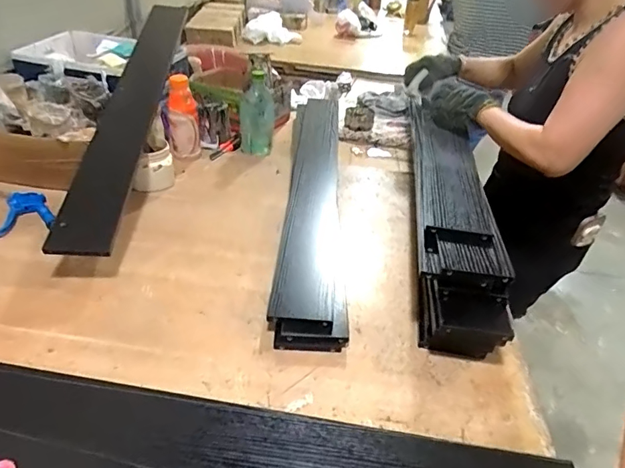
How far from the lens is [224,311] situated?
27.15 inches

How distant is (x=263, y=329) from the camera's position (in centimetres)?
66.5

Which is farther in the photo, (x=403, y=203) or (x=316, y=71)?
(x=316, y=71)

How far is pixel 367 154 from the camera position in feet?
3.87

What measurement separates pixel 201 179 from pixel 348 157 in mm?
372

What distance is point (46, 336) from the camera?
2.071 feet

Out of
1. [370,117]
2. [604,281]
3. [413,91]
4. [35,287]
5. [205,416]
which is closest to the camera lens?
[205,416]

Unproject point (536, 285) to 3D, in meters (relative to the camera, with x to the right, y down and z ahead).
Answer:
(0.535, 0.122, 1.077)

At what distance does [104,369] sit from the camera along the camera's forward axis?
0.60 meters

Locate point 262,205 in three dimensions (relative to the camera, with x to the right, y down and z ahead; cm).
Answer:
(-10.3, -5.8, 92.7)

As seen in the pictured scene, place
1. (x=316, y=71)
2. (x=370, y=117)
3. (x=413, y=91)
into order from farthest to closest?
(x=316, y=71) → (x=370, y=117) → (x=413, y=91)

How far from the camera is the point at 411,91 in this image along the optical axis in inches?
42.87

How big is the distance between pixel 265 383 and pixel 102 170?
47.3 cm

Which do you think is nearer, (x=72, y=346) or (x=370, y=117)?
(x=72, y=346)

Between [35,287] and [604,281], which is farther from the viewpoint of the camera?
[604,281]

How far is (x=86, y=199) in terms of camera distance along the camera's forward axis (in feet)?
2.41

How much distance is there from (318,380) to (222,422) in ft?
0.49

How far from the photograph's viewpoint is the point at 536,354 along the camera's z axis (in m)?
1.64

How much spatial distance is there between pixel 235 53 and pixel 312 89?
0.33 m

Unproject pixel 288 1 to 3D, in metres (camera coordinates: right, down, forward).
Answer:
(-0.109, -1.040, 2.017)

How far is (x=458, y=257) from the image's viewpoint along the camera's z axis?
2.079 ft

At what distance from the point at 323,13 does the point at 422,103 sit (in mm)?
1325

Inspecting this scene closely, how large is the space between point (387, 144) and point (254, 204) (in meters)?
0.46
